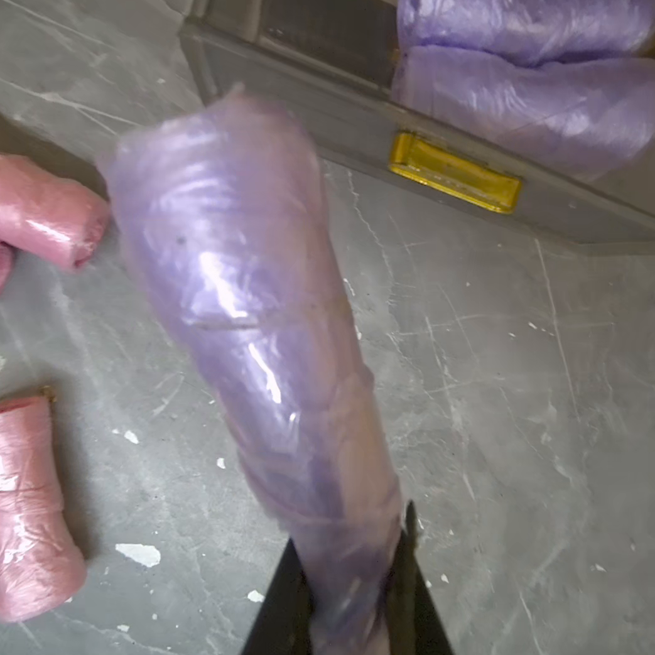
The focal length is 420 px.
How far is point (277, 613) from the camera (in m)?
0.070
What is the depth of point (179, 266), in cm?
6.3
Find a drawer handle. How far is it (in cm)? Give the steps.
Location: (424, 163)
Edges: (391, 149), (517, 199)
Size in pixels = sqrt((517 - 391)**2 + (199 - 149)**2) = 136 px
Physical size ~ 5.1 cm
Distance from the camera = focal length * physical size / size in pixels = 420 * 5.1 / 136 = 15.8 cm
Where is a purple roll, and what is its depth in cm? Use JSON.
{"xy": [534, 6], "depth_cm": 15.7}
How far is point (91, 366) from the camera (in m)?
0.251
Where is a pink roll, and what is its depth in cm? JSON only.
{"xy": [31, 208], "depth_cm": 21.1}
